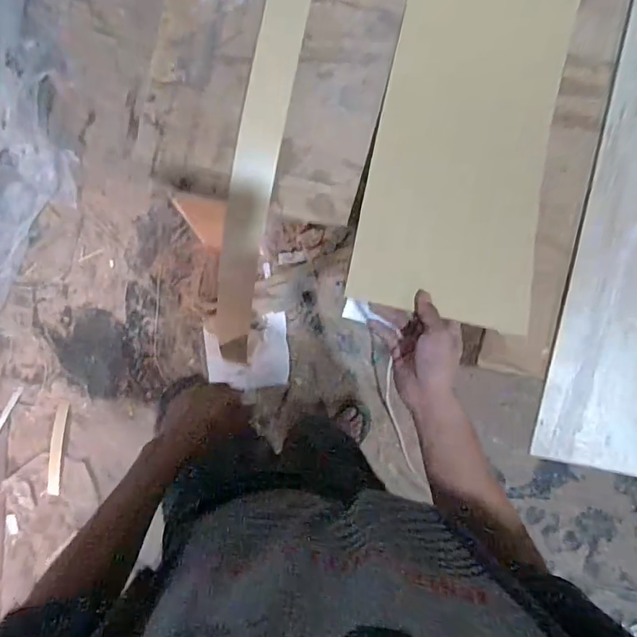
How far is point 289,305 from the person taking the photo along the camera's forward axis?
1.459m

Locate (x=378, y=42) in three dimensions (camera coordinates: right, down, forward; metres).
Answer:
(0.071, -0.357, 0.678)

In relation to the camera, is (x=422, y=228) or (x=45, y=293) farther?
(x=45, y=293)

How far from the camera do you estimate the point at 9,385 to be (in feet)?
4.551

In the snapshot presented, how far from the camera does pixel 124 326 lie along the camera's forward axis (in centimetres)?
142.9

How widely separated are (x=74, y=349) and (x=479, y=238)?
125.1 centimetres

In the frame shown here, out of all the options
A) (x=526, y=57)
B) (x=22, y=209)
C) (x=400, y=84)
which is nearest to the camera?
(x=526, y=57)

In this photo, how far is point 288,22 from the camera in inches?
24.65

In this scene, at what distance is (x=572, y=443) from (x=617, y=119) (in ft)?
1.381

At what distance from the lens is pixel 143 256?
1451 millimetres

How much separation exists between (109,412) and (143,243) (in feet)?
1.778

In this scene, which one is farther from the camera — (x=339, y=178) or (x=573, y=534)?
(x=573, y=534)

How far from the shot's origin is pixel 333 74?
2.181ft

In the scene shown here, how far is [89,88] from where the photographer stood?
4.754ft

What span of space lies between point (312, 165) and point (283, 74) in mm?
112

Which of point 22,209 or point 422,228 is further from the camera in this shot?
point 22,209

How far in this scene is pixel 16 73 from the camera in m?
1.412

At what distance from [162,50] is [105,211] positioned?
935 mm

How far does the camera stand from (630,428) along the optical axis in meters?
0.673

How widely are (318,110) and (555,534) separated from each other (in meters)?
1.457

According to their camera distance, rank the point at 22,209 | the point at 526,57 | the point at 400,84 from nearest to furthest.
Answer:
the point at 526,57 < the point at 400,84 < the point at 22,209

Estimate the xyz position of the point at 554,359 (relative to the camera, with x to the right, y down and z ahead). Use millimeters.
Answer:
(302, 59, 679)

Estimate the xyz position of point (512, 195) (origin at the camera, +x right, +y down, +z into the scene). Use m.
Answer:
(0.231, -0.147, 0.648)
